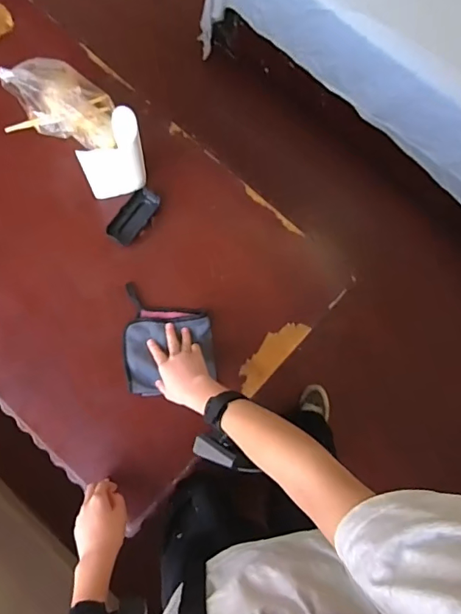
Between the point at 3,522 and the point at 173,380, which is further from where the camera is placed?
the point at 3,522

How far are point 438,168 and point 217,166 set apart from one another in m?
0.97

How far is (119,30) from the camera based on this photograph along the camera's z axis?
1.72 meters

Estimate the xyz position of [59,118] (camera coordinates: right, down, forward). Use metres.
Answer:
(-0.297, -0.327, 0.788)

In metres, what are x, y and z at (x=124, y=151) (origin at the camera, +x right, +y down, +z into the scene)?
(-0.170, -0.249, 0.732)

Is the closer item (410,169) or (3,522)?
(3,522)

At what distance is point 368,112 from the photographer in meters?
1.51

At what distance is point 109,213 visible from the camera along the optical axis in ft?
2.69

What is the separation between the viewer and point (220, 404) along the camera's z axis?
0.57m

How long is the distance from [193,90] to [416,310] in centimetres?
117.1

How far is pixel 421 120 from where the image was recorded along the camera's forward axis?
1439mm

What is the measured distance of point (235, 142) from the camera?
71.43 inches

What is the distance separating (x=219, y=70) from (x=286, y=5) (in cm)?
38.9

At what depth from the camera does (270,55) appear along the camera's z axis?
5.211 ft

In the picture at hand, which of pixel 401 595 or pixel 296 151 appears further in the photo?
pixel 296 151

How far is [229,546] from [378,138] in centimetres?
138.1

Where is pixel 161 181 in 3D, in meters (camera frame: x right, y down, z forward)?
(-0.128, -0.230, 0.840)

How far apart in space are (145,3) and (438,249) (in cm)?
141.2

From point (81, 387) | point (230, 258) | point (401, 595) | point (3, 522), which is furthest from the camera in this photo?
point (3, 522)

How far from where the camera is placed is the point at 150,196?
0.83m

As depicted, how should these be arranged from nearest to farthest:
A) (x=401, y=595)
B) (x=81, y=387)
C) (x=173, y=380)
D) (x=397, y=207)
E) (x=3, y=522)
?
(x=401, y=595) < (x=173, y=380) < (x=81, y=387) < (x=3, y=522) < (x=397, y=207)

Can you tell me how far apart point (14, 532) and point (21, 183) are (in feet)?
2.88

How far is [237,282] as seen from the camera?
84.9 centimetres
